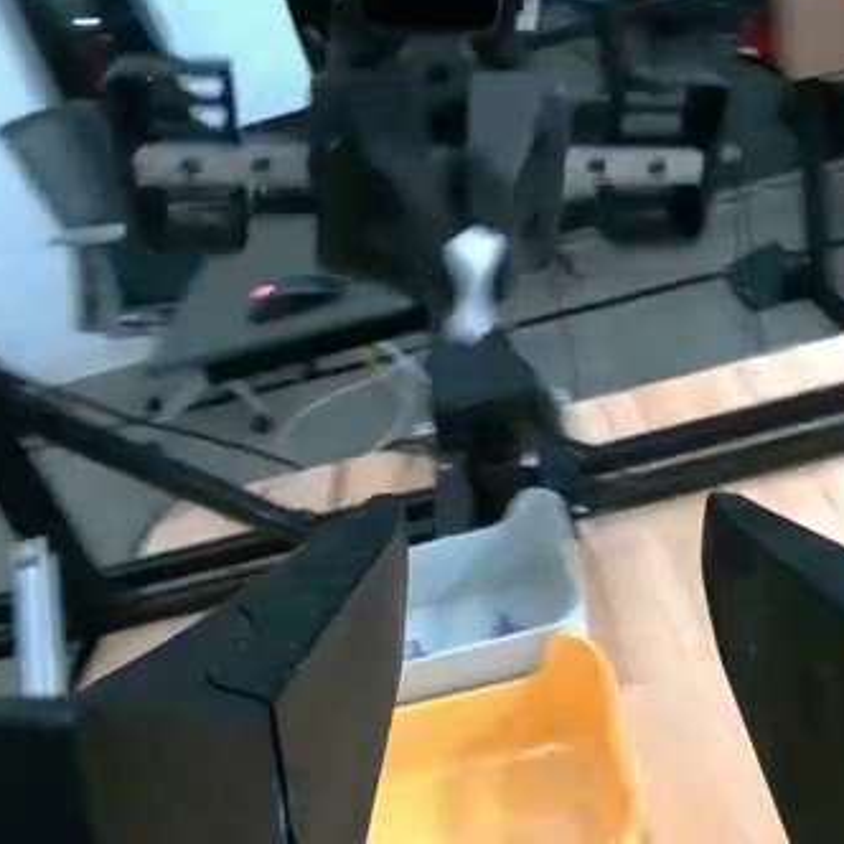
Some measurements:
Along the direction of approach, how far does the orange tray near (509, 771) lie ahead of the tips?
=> Roughly 10.8 inches.
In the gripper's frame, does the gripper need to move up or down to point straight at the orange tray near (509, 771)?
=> Down.
